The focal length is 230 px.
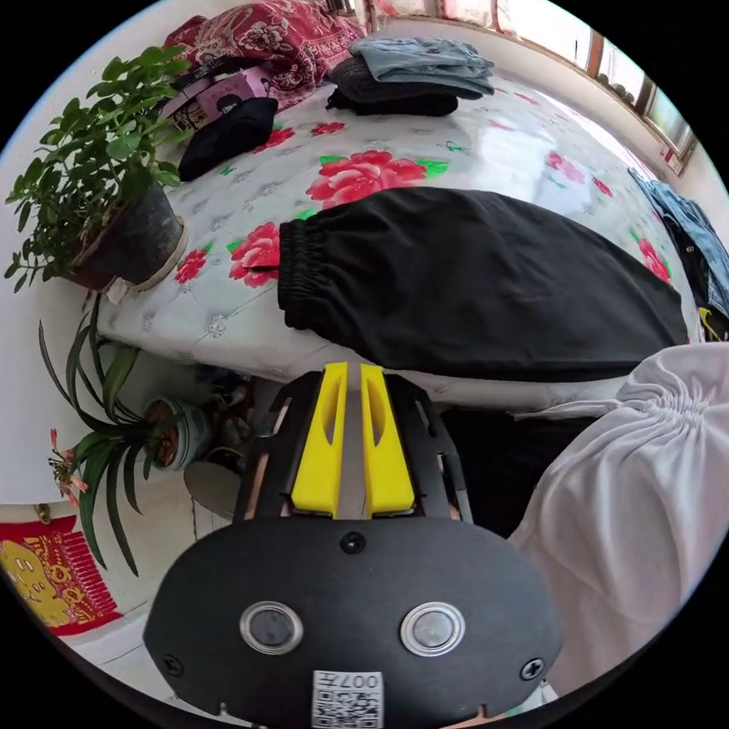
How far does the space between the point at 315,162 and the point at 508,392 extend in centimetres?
52.7

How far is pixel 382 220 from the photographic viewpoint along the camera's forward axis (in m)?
0.252

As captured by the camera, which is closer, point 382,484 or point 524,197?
point 382,484

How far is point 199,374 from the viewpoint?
0.830 metres

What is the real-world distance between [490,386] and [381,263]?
7.87 inches

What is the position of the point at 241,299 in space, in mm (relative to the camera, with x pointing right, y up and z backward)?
(-177, 94, -292)

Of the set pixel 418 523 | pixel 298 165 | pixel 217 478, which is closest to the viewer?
pixel 418 523

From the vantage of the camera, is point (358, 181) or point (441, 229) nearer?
point (441, 229)

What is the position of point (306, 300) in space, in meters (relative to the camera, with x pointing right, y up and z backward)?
(-0.067, 0.074, -0.253)

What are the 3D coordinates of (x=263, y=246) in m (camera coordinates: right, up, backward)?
(-0.159, 0.189, -0.313)

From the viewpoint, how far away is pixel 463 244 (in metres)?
0.240

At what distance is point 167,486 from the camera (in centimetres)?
107.4

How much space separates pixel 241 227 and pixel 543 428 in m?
0.578

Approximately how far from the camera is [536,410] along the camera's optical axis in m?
0.266

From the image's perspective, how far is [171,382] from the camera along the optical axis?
705mm

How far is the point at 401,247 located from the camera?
9.79 inches

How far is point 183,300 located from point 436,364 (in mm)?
407

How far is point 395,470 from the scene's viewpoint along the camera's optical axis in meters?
0.069

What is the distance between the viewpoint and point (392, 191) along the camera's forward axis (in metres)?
0.262

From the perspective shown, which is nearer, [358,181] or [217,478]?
[358,181]

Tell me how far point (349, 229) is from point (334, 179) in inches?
6.72

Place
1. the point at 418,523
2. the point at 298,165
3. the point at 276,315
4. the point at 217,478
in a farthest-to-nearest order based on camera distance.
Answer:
the point at 217,478 > the point at 298,165 > the point at 276,315 > the point at 418,523

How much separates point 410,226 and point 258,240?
243 mm
